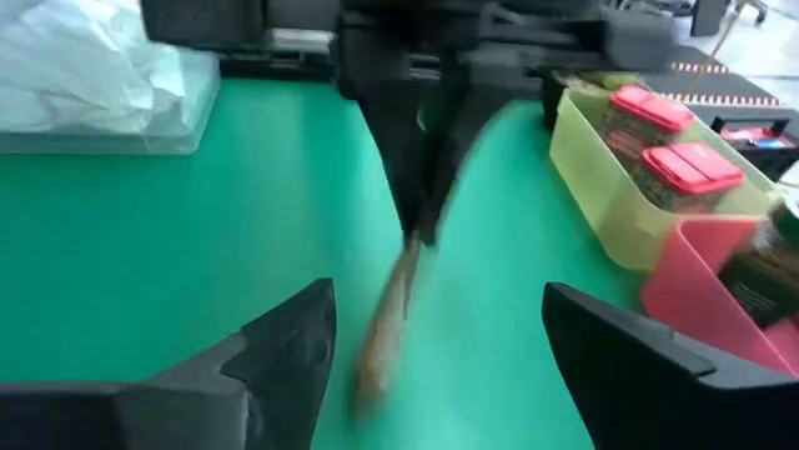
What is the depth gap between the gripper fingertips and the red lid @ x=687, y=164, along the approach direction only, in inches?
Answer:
7.6 inches or so.
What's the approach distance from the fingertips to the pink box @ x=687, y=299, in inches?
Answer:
Approximately 5.1 inches.
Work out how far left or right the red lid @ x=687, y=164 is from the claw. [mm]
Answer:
Maybe 193 millimetres to the right.
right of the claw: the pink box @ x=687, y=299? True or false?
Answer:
True
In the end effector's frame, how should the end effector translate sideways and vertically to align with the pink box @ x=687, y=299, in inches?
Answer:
You'd move 6.7 inches to the right and 3.1 inches down.
